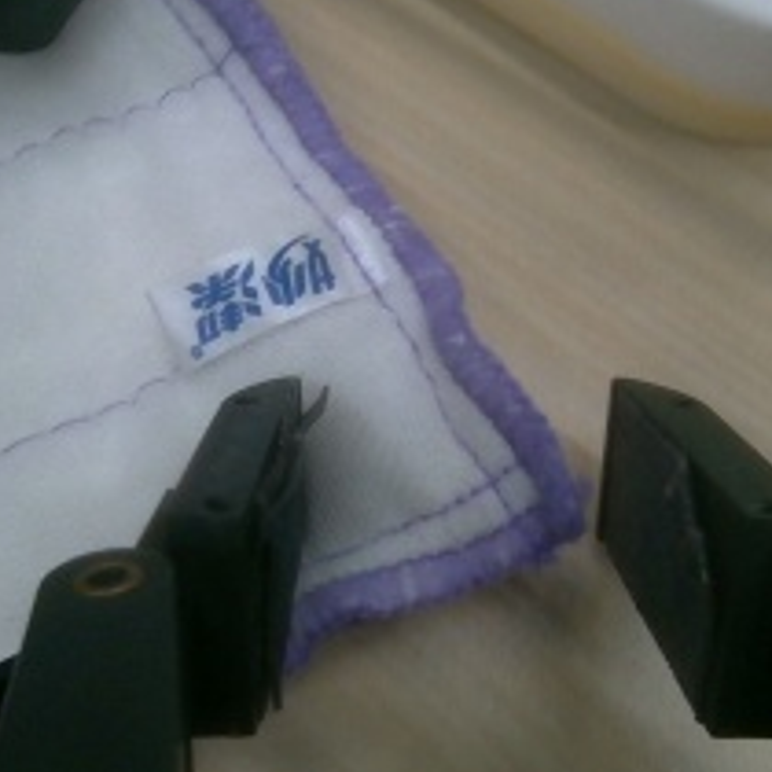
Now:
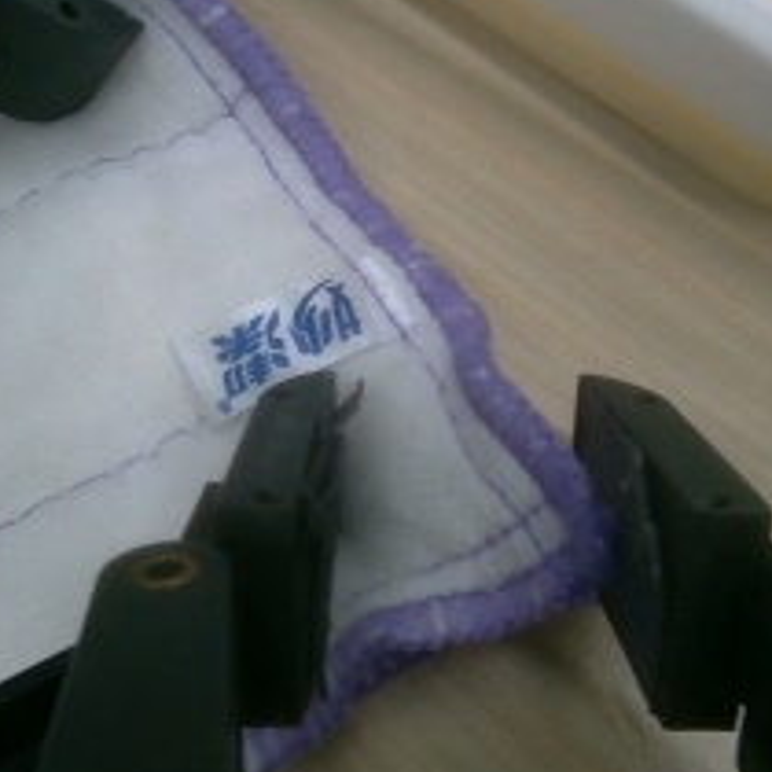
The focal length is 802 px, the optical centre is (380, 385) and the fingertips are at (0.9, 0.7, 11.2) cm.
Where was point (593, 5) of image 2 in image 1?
out of view
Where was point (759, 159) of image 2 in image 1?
[668, 81]
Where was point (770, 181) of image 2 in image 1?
[680, 102]
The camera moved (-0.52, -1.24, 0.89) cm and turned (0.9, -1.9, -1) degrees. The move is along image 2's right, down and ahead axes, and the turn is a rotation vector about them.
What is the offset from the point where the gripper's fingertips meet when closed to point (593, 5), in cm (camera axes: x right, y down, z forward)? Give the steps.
Same point in image 1: out of view, so can't triangulate
Estimated depth ≈ 12.0 cm
Right of the camera = (x - centre x) · depth / focal length = (593 - 380) · 12.0 / 802 = 3.2 cm
Down from the camera = (y - centre y) · depth / focal length = (5 - 385) · 12.0 / 802 = -5.7 cm
From the fingertips = (right, down, depth) - fingertips = (3.2, -5.7, 12.0) - (0.9, 0.7, 11.2) = (2.3, -6.4, 0.8) cm
Is that point where the fingertips would close? no
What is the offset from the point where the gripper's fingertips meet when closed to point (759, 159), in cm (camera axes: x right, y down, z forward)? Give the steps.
Same point in image 1: (668, 81)
Lens distortion: small
Corrected for the turn = (668, 81) rotated by (-0.9, 1.9, 1) degrees = (702, 97)
Shift in y = 97 - 159 = -62 px
Pixels from centre = 97 - 385 = -288 px
Depth = (focal length · move down - pixels from centre · move ahead) / shift = (802 · (-1.24) - (-288) · 0.89) / (-62) = (-994.48 - (-256.32)) / (-62) = -738.16 / (-62) = 11.9 cm
Right of the camera = (x - centre x) · depth / focal length = (759 - 380) · 11.9 / 802 = 5.6 cm
Down from the camera = (y - centre y) · depth / focal length = (159 - 385) · 11.9 / 802 = -3.4 cm
From the fingertips = (right, down, depth) - fingertips = (5.6, -3.4, 11.9) - (0.9, 0.7, 11.2) = (4.7, -4.1, 0.7) cm
Is that point where the fingertips would close? no
